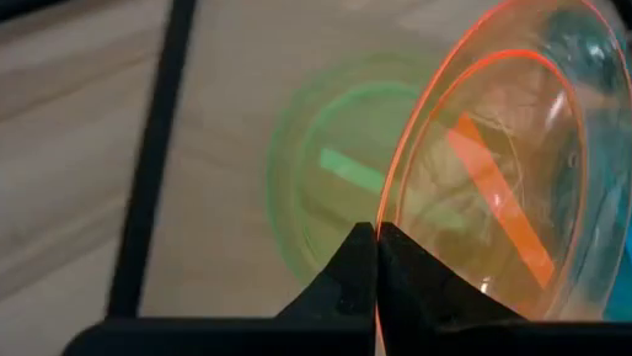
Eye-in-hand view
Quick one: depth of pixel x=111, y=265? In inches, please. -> Approximately 12 inches.
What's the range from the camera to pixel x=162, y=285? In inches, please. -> 7 inches or so.
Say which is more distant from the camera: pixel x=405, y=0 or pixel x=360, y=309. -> Pixel x=405, y=0 is deeper.
